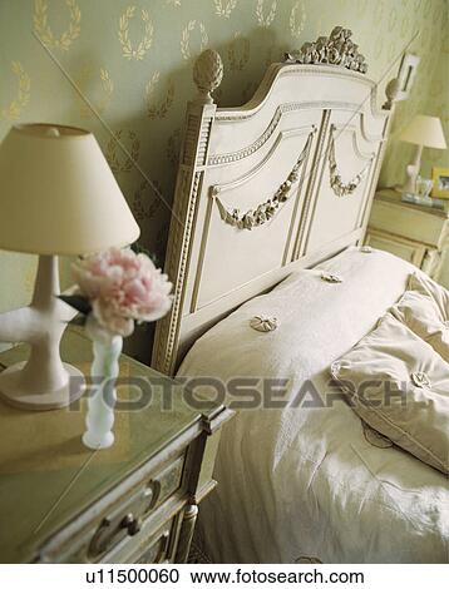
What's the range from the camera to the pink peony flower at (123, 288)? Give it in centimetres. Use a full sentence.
From the lens, the pink peony flower at (123, 288) is about 124.5 cm away.

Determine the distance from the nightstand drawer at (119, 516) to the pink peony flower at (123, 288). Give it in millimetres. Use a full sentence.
The distance of the nightstand drawer at (119, 516) from the pink peony flower at (123, 288) is about 386 mm.

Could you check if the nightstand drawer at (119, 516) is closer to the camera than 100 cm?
No.

